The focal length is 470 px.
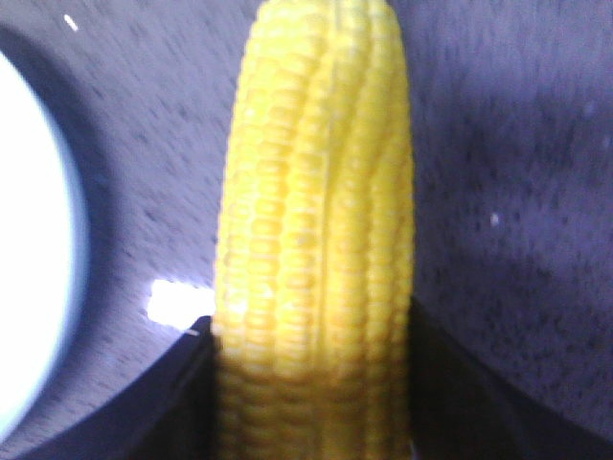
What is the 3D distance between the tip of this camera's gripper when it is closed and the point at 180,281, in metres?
0.076

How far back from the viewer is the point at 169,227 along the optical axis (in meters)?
0.177

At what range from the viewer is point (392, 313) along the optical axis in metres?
0.099

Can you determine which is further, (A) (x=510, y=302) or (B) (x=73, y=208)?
(B) (x=73, y=208)

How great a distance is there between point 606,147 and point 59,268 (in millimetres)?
185

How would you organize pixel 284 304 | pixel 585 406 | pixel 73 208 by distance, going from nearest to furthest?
pixel 284 304, pixel 585 406, pixel 73 208

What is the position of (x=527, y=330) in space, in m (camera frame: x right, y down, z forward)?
(0.071, 0.035, 0.150)

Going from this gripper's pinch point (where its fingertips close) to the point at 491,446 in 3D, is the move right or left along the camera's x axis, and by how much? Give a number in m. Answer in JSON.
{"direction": "right", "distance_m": 0.022}

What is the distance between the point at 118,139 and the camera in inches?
7.18

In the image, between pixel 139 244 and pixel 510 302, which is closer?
pixel 510 302

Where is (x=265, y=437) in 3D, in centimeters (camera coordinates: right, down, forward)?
(-0.7, 4.1, 9.0)

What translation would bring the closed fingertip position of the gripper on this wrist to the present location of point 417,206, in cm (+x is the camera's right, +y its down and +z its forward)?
(3.5, -3.6, 4.1)

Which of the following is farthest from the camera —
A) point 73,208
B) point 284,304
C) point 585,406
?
point 73,208

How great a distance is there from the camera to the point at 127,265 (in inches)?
7.08

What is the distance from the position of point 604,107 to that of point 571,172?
0.074 feet

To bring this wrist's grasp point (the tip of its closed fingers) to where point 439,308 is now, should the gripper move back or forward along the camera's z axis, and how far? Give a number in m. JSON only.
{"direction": "forward", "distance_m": 0.039}

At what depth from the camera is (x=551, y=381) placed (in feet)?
0.485

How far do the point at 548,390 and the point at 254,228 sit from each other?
11.3 centimetres

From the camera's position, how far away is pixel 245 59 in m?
0.111

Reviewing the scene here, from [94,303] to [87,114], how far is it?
0.073 meters

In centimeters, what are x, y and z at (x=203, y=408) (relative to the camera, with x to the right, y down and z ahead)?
(-1.9, 3.7, 9.2)

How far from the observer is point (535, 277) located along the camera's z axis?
0.150 m

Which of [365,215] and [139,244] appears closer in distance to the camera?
[365,215]

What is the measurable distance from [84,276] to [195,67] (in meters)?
0.089

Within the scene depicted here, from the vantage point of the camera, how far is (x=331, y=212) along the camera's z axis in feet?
0.311

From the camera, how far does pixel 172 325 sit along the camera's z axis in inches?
6.86

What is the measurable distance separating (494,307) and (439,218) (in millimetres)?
33
